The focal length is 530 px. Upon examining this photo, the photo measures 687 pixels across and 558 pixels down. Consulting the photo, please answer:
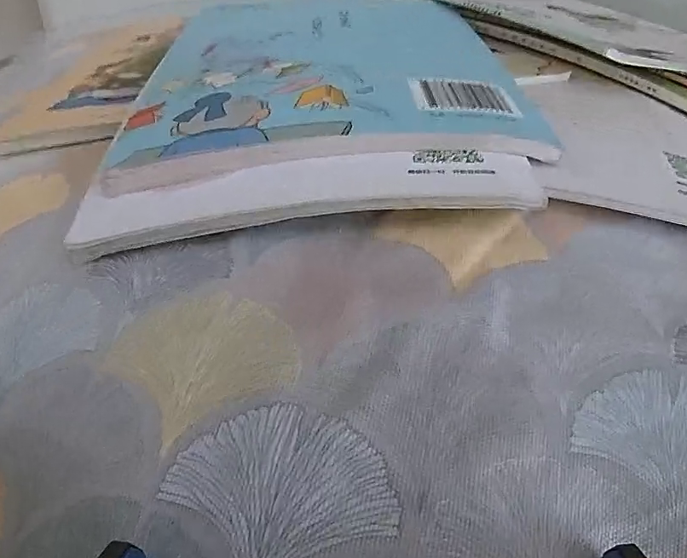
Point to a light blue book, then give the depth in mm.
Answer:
(330, 77), 204 mm

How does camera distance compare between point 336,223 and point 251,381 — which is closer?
point 251,381

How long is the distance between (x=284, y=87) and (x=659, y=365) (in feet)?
0.540

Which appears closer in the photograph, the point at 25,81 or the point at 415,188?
the point at 415,188

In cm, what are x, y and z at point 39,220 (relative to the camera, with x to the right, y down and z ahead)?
(-12.4, -3.0, 19.2)

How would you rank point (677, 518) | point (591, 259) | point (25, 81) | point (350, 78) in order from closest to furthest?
1. point (677, 518)
2. point (591, 259)
3. point (350, 78)
4. point (25, 81)

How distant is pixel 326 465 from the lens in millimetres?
110

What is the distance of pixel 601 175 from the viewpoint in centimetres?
18.2

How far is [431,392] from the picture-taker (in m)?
0.123

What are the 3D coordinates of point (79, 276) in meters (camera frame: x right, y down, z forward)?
(-0.089, -0.004, 0.163)

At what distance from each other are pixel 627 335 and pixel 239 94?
163mm

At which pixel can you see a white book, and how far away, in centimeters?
[305, 205], 16.1 centimeters

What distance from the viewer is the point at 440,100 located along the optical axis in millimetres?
188

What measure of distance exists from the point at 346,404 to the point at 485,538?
0.045m

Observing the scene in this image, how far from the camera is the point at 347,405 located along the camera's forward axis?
122 millimetres

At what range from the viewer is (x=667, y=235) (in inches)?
6.59

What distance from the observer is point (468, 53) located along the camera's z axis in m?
0.234

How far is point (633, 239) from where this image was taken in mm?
165

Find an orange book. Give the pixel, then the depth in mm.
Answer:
(67, 110), 263 mm
